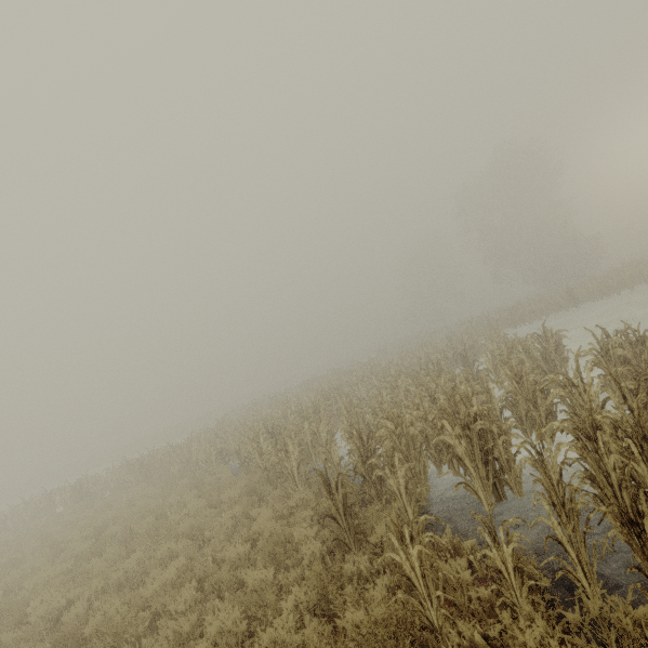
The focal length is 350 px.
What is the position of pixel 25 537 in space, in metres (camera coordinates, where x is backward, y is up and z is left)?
(-16.33, -10.07, 14.10)

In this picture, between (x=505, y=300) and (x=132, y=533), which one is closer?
(x=132, y=533)

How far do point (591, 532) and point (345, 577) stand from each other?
11.4 ft

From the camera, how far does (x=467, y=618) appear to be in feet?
13.4

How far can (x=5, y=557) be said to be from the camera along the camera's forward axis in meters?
13.9

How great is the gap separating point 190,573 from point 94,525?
362 inches

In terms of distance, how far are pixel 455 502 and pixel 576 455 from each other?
2.61m

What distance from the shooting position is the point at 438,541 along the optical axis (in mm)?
5344

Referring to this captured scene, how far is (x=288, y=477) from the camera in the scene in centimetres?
914

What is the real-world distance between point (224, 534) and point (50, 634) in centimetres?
367

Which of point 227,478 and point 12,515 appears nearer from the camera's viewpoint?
point 227,478

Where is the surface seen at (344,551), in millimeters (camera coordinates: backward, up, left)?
(-6455, -4234, -380)

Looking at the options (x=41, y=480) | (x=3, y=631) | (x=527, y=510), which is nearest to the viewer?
(x=527, y=510)

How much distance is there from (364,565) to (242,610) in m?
2.04

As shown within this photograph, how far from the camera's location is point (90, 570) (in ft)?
28.5

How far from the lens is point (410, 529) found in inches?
152

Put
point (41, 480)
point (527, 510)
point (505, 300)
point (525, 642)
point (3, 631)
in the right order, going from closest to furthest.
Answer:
1. point (525, 642)
2. point (527, 510)
3. point (3, 631)
4. point (41, 480)
5. point (505, 300)

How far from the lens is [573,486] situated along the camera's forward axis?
12.7 feet

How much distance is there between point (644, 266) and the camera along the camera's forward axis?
2512 centimetres

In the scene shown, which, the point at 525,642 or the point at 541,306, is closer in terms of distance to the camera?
the point at 525,642

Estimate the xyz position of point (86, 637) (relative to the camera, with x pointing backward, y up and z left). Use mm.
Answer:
(-6026, -5464, 4146)
